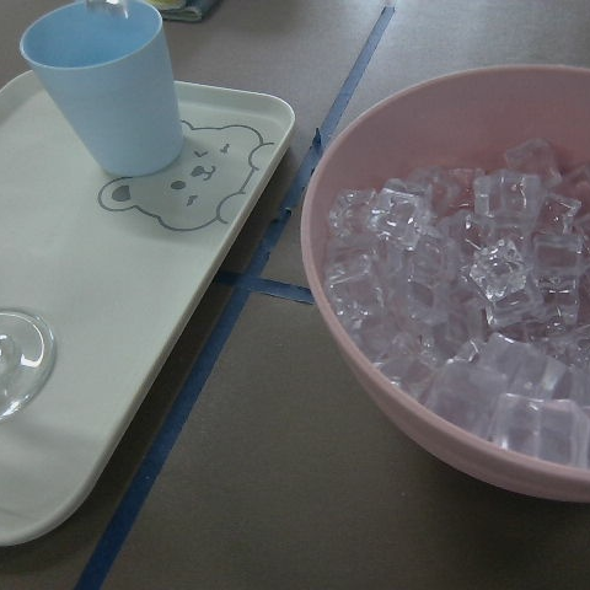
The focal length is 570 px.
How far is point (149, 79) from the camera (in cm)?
32.3
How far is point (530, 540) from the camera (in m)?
0.23
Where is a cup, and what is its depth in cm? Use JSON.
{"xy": [132, 85], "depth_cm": 31.7}
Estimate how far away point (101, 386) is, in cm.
27.6
